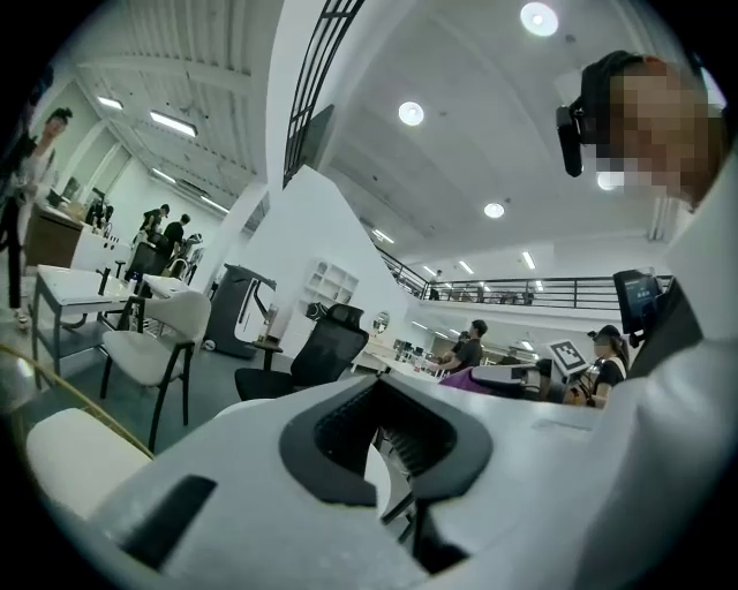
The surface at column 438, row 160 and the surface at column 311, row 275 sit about 4.84 m from each other.
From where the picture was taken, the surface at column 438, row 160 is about 4.30 m away.
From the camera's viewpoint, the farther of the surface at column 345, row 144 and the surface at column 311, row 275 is the surface at column 345, row 144.
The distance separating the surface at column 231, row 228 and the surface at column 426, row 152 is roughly 5.25 m.
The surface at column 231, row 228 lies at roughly 2.03 m from the camera.
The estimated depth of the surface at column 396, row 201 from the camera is 6.66 m.
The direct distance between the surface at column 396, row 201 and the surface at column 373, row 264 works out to 4.01 m.
